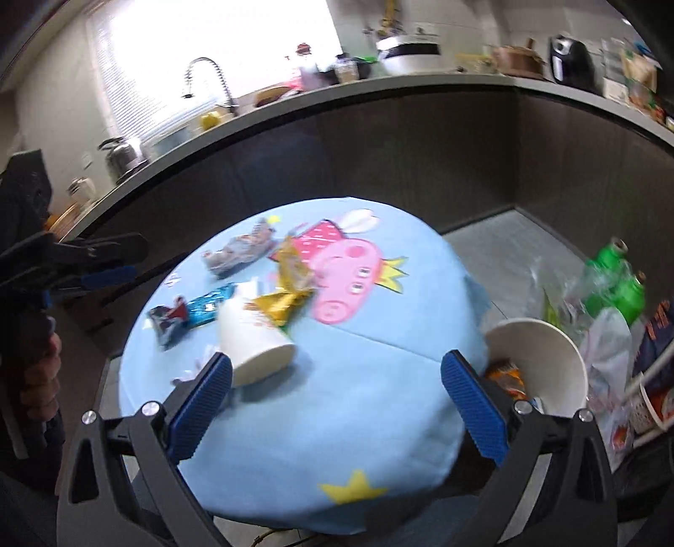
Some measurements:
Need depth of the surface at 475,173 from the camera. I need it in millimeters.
1070
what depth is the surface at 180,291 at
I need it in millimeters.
426
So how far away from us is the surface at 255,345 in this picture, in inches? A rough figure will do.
9
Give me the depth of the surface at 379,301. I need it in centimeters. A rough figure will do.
29
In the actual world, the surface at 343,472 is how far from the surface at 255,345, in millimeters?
139
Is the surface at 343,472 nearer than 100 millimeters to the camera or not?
No
